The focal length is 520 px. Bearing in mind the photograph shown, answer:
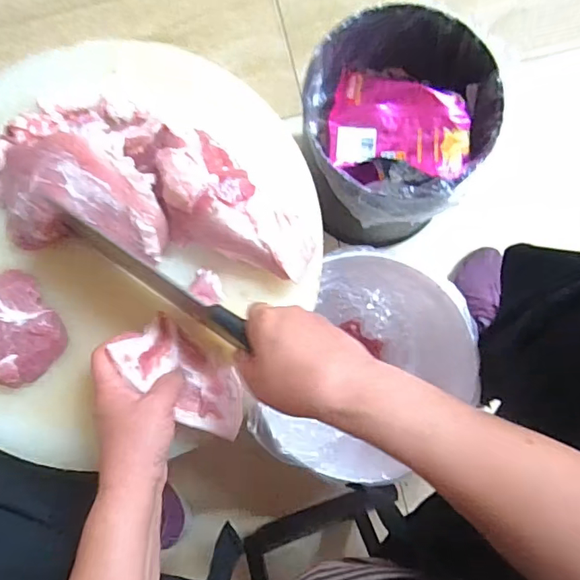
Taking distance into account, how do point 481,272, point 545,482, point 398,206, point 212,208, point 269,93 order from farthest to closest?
point 269,93
point 481,272
point 398,206
point 212,208
point 545,482

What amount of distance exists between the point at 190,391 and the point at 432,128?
39.4 cm

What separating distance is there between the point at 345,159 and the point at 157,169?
23.6 centimetres

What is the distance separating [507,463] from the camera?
27.5cm

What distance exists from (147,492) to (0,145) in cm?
34.2

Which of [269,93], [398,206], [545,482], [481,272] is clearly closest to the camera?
[545,482]

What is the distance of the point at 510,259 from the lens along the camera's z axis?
604 mm

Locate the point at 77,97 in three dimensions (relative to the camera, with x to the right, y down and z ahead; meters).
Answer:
(-0.204, -0.184, 0.494)

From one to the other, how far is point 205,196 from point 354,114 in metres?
0.258

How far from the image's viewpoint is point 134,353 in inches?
16.47

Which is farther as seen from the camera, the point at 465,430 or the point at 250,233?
the point at 250,233

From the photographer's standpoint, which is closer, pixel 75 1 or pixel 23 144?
pixel 23 144

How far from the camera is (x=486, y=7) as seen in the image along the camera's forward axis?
0.828 meters

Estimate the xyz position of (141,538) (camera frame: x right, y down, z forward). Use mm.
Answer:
(-105, 175, 364)

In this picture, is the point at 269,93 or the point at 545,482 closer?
the point at 545,482

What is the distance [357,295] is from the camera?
592 millimetres

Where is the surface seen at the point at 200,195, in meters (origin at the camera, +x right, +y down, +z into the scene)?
(-0.074, -0.078, 0.426)

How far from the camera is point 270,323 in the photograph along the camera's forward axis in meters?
0.347

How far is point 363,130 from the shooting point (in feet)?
1.950

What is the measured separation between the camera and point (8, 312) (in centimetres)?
46.2

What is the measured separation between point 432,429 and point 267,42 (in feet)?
2.365

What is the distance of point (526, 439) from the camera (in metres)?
0.287

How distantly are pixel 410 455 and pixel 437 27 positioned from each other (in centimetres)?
48.9
